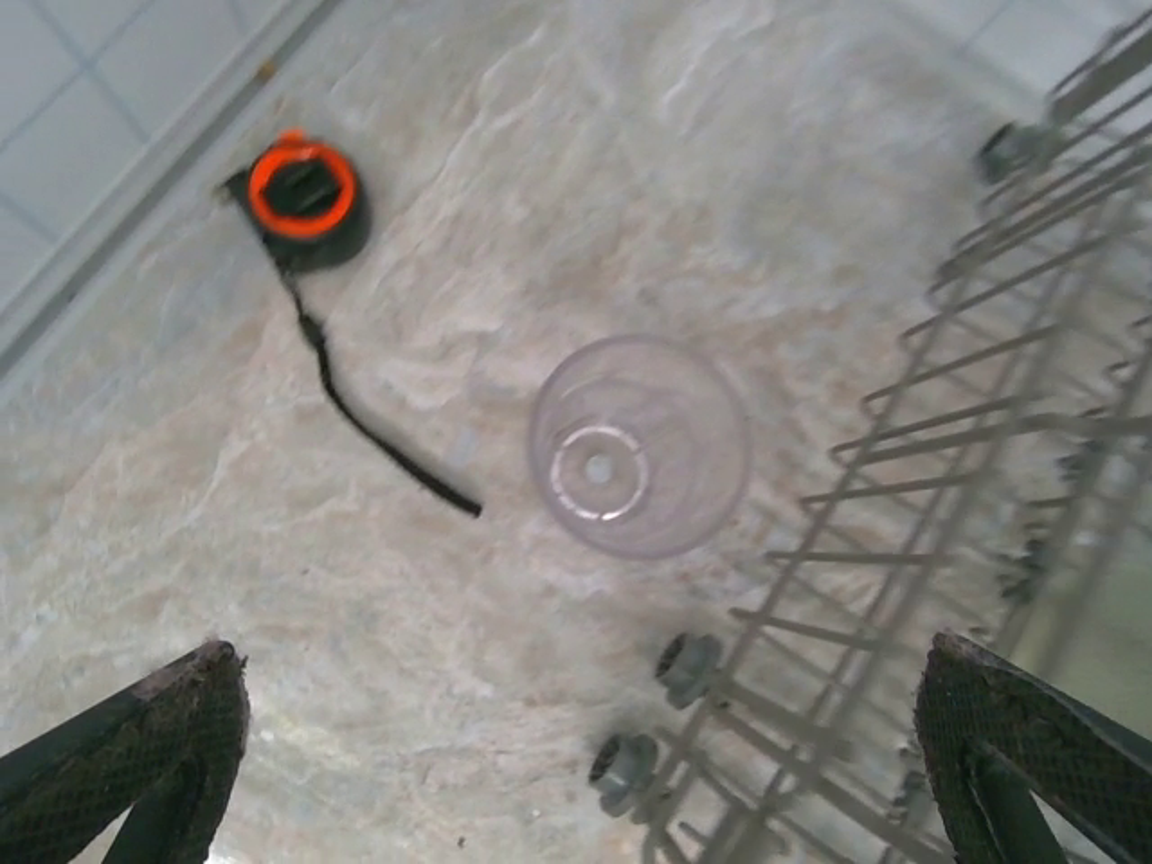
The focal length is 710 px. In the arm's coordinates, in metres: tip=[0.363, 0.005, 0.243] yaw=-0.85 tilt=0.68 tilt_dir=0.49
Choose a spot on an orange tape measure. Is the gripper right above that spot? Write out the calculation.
Orange tape measure: pixel (303, 188)
Going straight down, the gripper lands at: (489, 598)
Offset right in the image ≈ -0.087 m
Offset up in the image ≈ 0.180 m
Image right, in the arm's axes = (cos(yaw), sin(yaw)) = (cos(-0.85), sin(-0.85)) = (0.660, -0.751)
Image up, in the arm's axes = (-sin(yaw), cos(yaw)) = (0.751, 0.660)
Move = offset right × image right + offset up × image up = -0.087 × (0.660, -0.751) + 0.180 × (0.751, 0.660) = (0.078, 0.184) m
Target = tip + move = (0.363, 0.005) + (0.078, 0.184) = (0.441, 0.189) m
Distance to move = √(0.078² + 0.184²) = 0.200 m
Lined up (within 0.02 m)? 0.200 ≥ 0.02, so no
